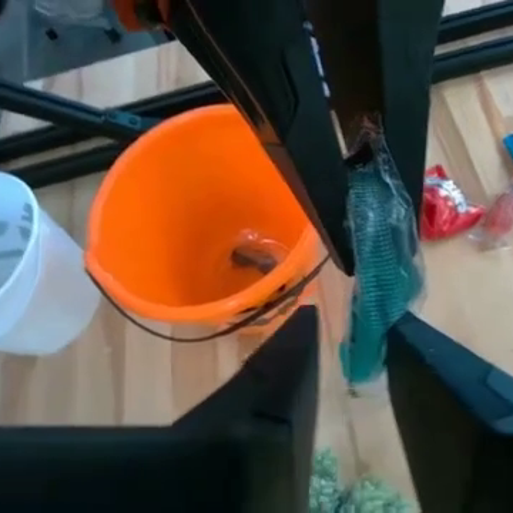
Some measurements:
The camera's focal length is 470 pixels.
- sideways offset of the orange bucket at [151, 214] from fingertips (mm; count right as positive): -143
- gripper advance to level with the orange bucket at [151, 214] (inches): 10.3
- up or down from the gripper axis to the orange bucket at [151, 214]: down
